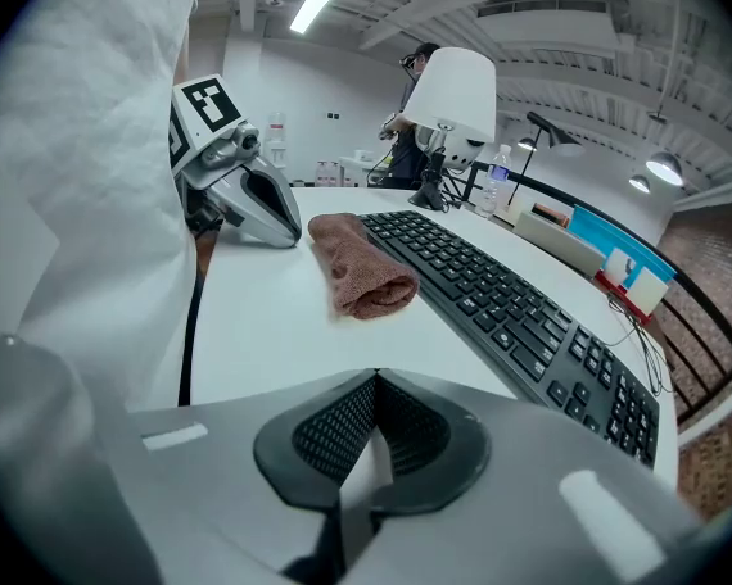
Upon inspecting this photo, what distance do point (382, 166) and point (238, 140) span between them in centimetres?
131.2

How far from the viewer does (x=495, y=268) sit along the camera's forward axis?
7.87 inches

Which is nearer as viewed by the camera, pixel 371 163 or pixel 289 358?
pixel 289 358

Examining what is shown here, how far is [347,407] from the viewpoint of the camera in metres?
0.077

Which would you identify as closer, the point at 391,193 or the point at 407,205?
the point at 407,205

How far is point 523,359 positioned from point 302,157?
3767mm

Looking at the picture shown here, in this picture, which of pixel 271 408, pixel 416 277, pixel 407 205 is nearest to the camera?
pixel 271 408

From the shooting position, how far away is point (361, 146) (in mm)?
3036

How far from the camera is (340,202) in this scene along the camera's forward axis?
1.248 feet

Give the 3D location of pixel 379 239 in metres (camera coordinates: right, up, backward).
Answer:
(0.016, 0.065, -0.228)

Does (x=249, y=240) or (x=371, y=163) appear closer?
(x=249, y=240)

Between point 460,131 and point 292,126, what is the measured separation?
341.5cm

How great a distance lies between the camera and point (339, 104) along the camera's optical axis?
241.8cm

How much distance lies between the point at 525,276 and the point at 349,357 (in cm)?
28.4

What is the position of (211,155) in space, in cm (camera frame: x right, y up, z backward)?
(-14.3, 12.1, -12.5)

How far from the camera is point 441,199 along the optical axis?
40.6 centimetres

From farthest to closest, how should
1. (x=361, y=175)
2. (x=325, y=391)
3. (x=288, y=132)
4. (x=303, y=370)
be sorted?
1. (x=288, y=132)
2. (x=361, y=175)
3. (x=303, y=370)
4. (x=325, y=391)

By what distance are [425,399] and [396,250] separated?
16.8cm

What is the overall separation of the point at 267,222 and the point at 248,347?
124mm

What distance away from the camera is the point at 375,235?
235 millimetres

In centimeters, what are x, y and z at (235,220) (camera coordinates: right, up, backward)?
(-13.1, 7.0, -16.6)

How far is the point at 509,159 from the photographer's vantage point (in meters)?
0.410

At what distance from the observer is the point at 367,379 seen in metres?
0.099
